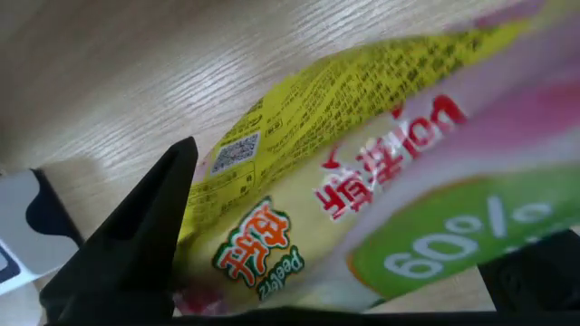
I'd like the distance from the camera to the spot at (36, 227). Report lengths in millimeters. 297mm.
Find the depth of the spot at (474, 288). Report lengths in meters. 0.219m.
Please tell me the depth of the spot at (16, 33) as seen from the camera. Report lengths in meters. 0.278m.
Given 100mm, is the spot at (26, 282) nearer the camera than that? No.
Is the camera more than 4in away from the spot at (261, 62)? Yes.
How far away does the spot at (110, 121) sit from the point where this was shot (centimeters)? 27.1cm.
